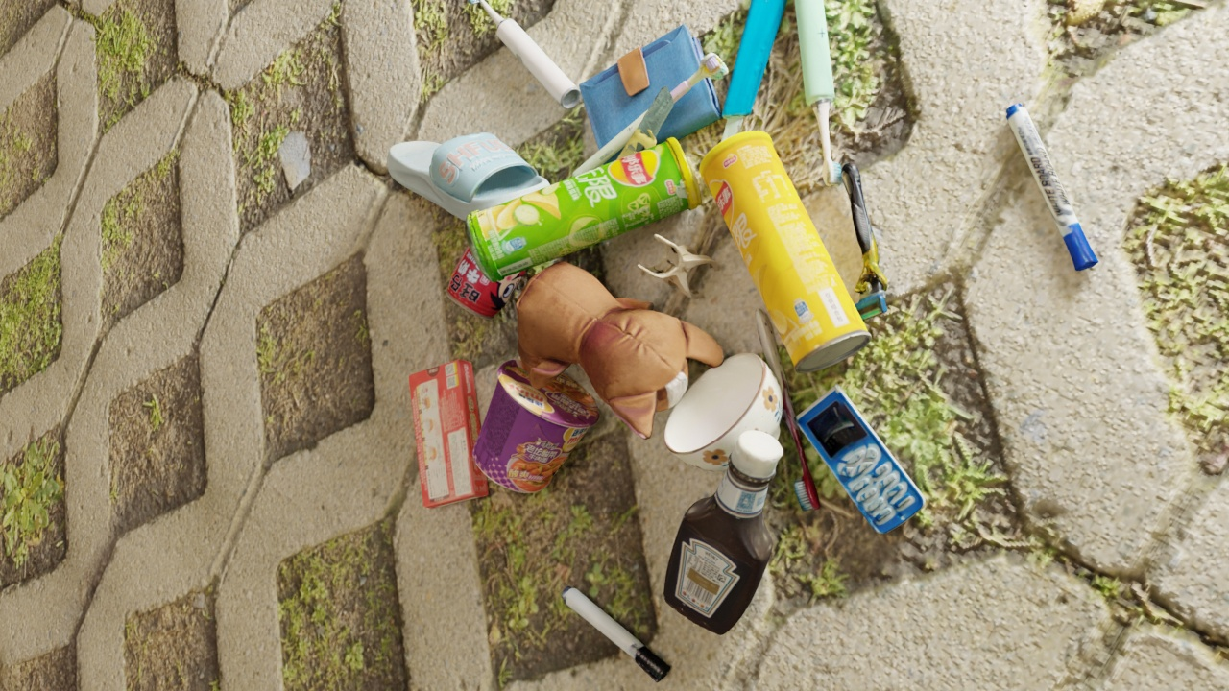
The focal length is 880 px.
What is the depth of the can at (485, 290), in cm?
94.5
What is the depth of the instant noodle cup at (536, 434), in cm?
87.5
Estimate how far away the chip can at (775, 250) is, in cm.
77.6
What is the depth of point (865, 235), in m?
0.755
